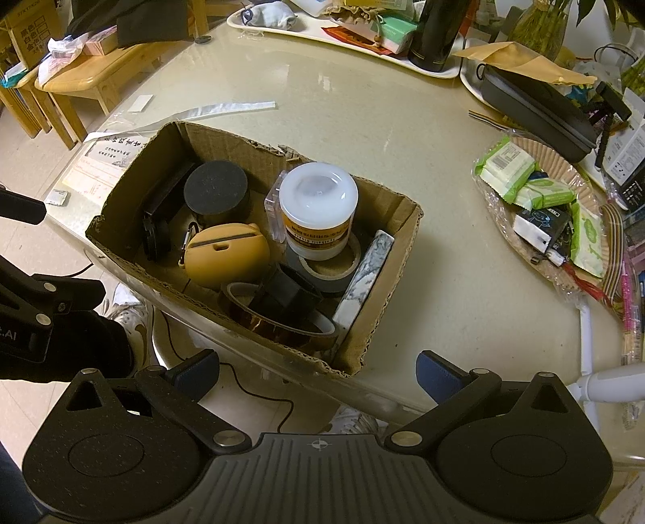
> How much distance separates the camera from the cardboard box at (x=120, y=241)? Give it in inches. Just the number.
8.7
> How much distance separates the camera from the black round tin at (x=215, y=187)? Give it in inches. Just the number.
9.3
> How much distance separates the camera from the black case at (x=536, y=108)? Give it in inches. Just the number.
11.3
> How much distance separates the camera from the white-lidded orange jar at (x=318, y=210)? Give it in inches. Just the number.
7.7
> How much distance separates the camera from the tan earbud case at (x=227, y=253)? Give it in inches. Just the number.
8.6
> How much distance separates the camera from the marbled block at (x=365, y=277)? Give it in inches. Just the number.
9.2
